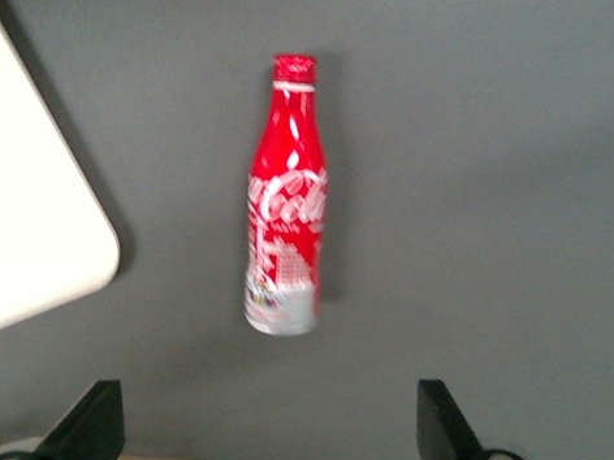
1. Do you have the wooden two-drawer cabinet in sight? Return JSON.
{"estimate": false}
2. Compared with the surface at [12, 443], is the surface at [267, 194] closer to the camera? Return JSON.
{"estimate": true}
